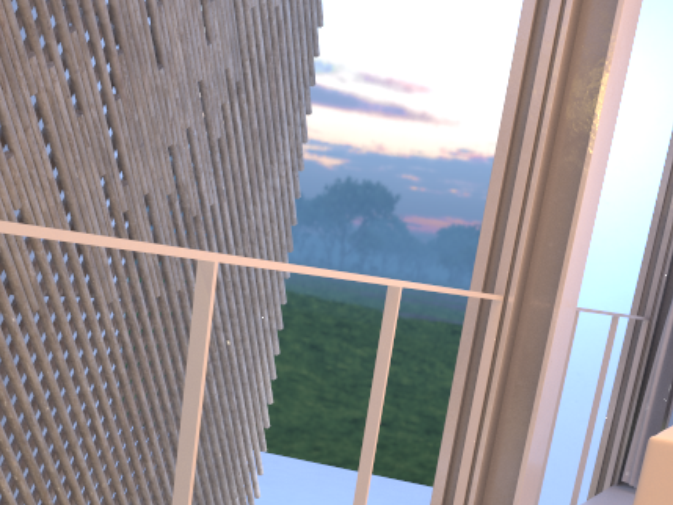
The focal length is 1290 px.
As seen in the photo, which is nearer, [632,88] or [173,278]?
[173,278]

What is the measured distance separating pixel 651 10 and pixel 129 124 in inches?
262

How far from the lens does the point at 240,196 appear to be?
562 cm

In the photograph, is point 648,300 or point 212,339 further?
point 212,339

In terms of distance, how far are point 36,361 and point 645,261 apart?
183cm

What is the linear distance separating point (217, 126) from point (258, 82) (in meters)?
0.45

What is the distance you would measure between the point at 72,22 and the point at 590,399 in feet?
22.9

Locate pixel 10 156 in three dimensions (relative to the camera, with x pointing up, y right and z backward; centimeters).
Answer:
(23, -85, -375)

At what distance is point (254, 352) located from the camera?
6073 mm

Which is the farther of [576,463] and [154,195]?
[576,463]

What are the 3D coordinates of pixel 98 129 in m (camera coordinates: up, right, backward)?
(0.33, -0.70, -4.26)

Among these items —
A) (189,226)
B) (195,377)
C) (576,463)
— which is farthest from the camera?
(576,463)

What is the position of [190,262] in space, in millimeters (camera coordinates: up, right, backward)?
(-41, -535, -5124)

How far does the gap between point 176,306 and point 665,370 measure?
6.23 ft

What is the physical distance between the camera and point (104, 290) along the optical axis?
4.41 metres

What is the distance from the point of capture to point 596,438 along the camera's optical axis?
1027 centimetres

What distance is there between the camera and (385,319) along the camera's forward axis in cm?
181

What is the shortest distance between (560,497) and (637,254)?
180cm

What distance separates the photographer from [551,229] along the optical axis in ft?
7.86

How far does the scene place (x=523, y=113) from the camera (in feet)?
7.80

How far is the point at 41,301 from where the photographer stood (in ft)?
13.0

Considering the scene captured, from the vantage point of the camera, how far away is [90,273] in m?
4.31

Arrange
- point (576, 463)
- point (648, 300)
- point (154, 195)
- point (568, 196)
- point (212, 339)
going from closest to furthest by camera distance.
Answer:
point (568, 196)
point (648, 300)
point (154, 195)
point (212, 339)
point (576, 463)
